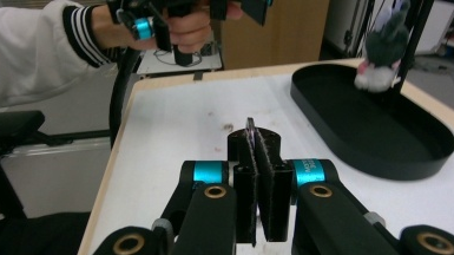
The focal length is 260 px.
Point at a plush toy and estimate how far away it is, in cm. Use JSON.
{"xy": [386, 44], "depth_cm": 36.0}
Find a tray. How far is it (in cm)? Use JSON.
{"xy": [379, 131], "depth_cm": 38.4}
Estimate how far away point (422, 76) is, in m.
1.945
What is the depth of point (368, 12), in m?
1.097
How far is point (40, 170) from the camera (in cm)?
130.8
